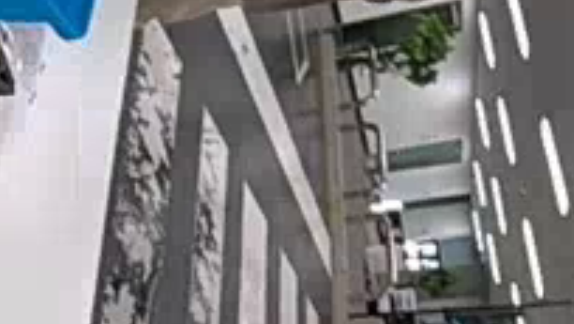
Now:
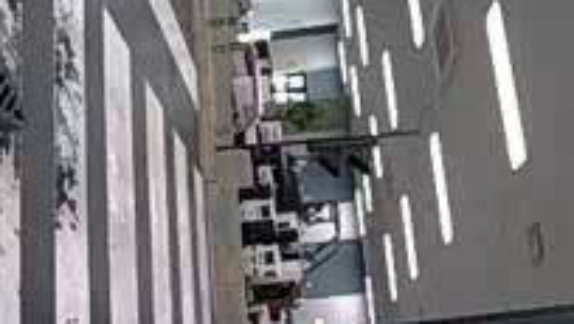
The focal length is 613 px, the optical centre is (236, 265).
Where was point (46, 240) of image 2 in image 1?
out of view
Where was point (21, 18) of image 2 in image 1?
[168, 194]
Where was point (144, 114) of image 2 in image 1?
[279, 282]
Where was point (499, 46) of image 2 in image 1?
out of view
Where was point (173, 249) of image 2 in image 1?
out of view
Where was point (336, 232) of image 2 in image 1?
out of view
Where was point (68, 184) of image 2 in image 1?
out of view
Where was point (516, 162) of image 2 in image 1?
out of view
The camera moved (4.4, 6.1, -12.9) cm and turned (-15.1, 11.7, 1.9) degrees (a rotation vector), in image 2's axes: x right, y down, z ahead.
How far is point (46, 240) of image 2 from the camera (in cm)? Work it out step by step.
Same point in image 1: out of view, so can't triangulate
Depth by eye ≈ 270.7 cm
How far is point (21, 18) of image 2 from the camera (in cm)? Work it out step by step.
Same point in image 1: (168, 194)
Lens distortion: small
Without the rotation = (168, 194) rotated by (15.1, -11.7, -1.9) degrees = (20, 17)
Disparity in x = 20 - 21 = -1 px, too small to triangulate
Depth by eye ≈ 268.7 cm
